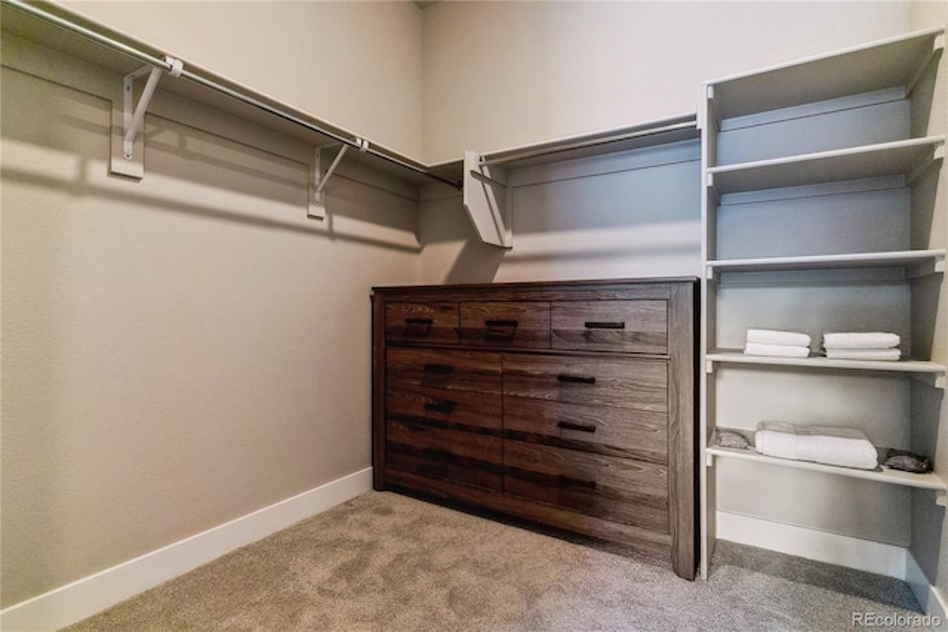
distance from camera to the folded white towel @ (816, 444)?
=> 67in.
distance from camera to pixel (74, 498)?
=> 64in.
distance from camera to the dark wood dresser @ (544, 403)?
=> 83in.
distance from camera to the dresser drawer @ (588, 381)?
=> 79in.
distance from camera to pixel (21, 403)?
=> 60in.
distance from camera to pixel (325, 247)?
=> 94in.
